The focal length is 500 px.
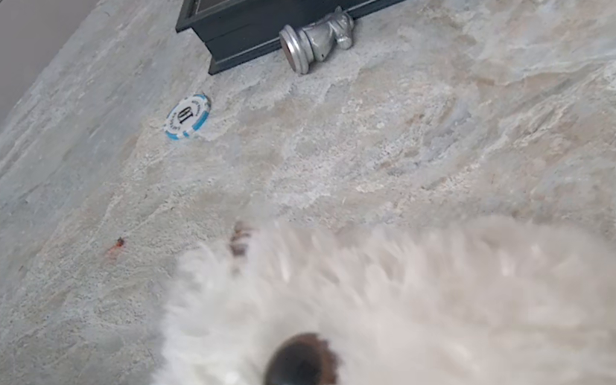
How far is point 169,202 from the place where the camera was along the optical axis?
1.258 feet

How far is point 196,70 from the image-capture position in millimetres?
471

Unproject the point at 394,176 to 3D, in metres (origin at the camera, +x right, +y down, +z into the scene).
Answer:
(0.050, -0.007, 0.291)

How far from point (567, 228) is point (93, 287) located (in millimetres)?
307

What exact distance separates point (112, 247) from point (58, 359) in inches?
3.04

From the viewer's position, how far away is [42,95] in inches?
23.34

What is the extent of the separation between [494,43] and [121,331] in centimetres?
28.1

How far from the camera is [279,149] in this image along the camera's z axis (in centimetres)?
35.7

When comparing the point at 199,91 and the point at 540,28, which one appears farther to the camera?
the point at 199,91

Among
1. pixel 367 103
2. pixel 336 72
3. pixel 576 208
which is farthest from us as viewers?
pixel 336 72

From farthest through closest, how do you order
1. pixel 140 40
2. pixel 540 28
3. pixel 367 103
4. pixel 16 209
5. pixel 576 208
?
pixel 140 40
pixel 16 209
pixel 367 103
pixel 540 28
pixel 576 208

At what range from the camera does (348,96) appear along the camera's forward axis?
13.91 inches

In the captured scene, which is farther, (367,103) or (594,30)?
(367,103)

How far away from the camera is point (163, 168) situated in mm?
411

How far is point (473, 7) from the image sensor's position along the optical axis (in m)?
0.342

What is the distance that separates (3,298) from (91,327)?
0.363 ft

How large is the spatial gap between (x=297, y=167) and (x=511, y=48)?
0.481 ft

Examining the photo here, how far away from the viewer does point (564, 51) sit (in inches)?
11.03

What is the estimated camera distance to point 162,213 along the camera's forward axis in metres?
0.381

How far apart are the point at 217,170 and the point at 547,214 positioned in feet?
0.753

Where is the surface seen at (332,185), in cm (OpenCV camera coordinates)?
(1.6, -0.2, 31.2)

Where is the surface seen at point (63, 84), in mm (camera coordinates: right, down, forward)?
(-228, -89, 583)

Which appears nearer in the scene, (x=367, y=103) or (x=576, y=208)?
(x=576, y=208)
